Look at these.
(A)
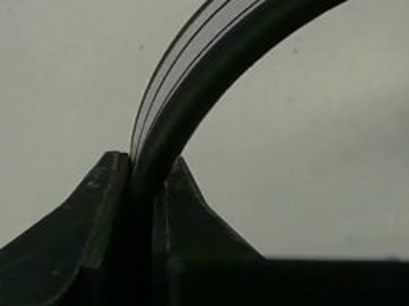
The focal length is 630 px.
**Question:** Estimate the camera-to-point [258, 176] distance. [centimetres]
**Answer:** 35.5

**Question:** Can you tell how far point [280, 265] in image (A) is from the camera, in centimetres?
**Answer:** 3.7

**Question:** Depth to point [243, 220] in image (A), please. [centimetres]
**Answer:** 36.2

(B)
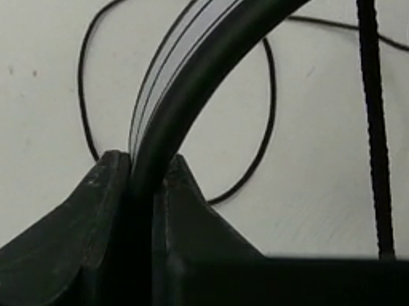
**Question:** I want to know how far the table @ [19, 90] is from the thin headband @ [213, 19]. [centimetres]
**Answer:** 48.1

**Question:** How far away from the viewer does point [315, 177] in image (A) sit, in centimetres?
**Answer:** 33.9

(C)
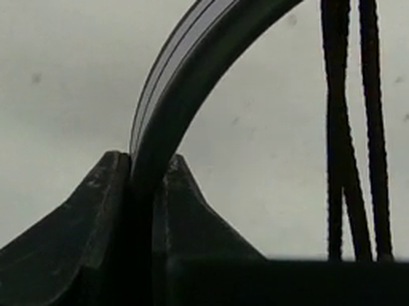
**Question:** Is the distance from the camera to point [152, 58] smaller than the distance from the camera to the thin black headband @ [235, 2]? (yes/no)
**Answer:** No

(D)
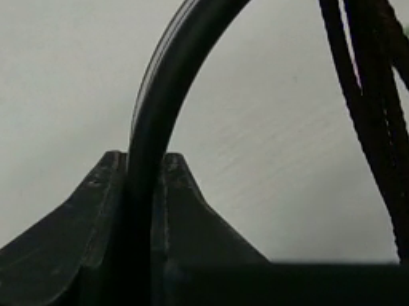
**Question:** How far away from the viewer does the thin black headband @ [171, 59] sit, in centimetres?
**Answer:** 12.4

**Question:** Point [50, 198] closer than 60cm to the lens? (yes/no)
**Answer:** Yes

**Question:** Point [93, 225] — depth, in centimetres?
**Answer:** 9.9

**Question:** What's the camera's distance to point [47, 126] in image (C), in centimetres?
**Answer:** 38.8

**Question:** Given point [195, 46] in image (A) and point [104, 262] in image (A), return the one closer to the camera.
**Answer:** point [104, 262] in image (A)

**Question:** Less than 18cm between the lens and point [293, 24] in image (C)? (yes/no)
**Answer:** No

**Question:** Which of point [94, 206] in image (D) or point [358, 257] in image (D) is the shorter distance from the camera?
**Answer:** point [94, 206] in image (D)

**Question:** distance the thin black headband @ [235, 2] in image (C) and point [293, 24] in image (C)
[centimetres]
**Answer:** 33.0

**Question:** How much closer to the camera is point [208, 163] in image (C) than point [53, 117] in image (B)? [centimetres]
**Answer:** 13.4

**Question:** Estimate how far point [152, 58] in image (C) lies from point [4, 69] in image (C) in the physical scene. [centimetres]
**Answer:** 9.6

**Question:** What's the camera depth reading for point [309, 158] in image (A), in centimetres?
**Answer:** 34.0

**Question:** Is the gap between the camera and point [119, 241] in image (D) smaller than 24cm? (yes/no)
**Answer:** Yes

